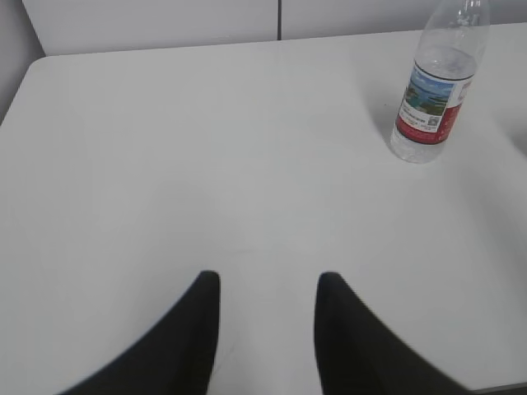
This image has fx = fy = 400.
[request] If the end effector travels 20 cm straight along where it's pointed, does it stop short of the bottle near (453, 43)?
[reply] Yes
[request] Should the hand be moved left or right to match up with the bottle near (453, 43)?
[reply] right
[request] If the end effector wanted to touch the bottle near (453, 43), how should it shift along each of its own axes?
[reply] Right 17.3 cm; up 5.9 cm; forward 30.3 cm
